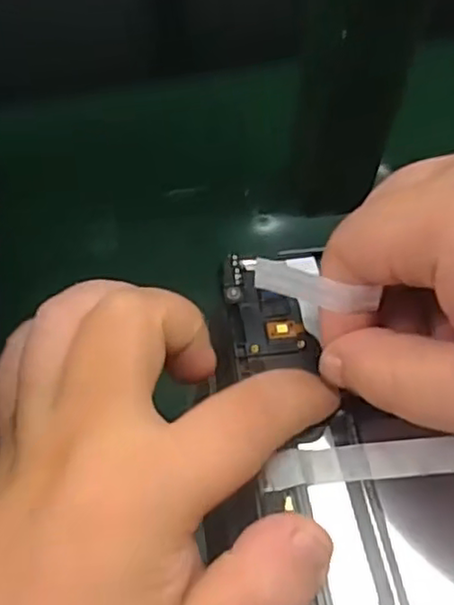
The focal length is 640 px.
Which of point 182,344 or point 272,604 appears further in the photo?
point 182,344

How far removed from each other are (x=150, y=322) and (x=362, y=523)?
0.250 ft

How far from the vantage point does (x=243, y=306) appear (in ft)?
0.685

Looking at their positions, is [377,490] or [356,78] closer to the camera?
[377,490]

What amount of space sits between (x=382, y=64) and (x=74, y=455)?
0.231m

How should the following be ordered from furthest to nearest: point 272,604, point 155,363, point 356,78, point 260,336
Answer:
point 356,78, point 260,336, point 155,363, point 272,604

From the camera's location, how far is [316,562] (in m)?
0.154

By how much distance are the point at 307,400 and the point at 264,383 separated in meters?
0.016

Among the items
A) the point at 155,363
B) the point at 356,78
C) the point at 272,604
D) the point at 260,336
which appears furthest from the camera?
the point at 356,78

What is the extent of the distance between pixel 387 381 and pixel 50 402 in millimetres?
85

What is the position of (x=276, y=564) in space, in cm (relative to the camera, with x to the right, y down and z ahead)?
(1.1, 5.9, 15.0)

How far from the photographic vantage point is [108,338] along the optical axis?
0.165 metres

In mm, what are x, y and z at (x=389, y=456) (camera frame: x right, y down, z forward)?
(45, 42, 186)

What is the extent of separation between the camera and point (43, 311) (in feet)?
0.563

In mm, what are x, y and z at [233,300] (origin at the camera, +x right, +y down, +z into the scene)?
(2, -1, 209)

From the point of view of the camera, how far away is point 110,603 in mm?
150

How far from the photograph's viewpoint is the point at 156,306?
0.565 feet

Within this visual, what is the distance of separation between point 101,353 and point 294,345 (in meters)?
0.064

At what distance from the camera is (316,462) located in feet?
0.601

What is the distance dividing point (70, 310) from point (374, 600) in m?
0.104

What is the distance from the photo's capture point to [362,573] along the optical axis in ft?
0.550

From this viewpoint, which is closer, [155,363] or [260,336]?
[155,363]

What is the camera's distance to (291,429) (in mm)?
169
